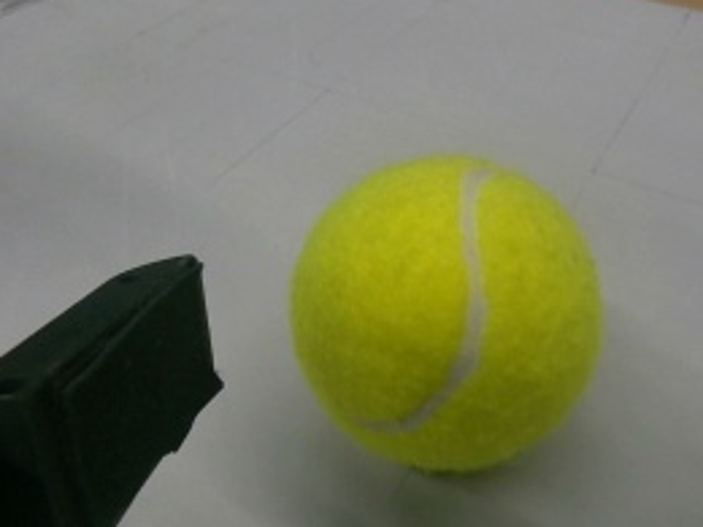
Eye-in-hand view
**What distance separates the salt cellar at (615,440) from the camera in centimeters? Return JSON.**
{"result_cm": null}

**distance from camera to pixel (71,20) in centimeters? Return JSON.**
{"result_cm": 33.3}

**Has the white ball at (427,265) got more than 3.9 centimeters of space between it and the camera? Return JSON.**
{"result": null}

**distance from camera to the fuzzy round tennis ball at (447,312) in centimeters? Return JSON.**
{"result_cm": 9.7}

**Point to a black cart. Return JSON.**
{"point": null}

